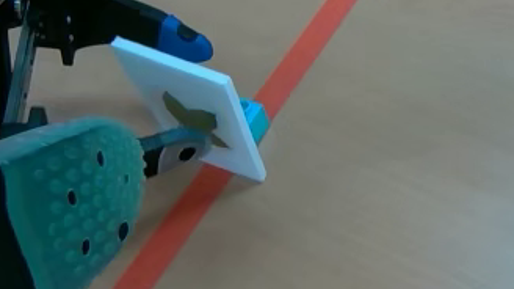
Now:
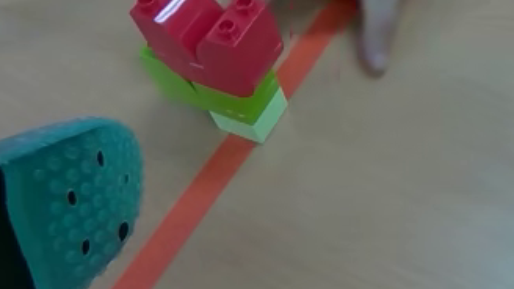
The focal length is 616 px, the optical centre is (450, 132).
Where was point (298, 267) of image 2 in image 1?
[304, 258]
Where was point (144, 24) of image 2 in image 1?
moved
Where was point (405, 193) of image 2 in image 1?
[410, 184]
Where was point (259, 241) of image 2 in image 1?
[264, 232]
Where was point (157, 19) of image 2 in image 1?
moved
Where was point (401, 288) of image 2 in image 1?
[408, 278]
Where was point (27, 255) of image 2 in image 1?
on the gripper
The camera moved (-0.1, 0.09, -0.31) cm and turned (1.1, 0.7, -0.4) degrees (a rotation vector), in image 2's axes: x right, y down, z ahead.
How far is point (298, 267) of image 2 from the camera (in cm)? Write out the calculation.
In image 1: (304, 258)
Lens distortion: small
Without the rotation = (304, 258) rotated by (-1.1, -0.7, 0.4) degrees = (294, 270)
Shift in x = 294 - 298 = -4 px, too small to triangulate
Depth by eye ~ 33.6 cm
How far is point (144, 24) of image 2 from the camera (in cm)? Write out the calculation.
In image 1: it moved, so can't triangulate
Depth by eye ~ 31.5 cm
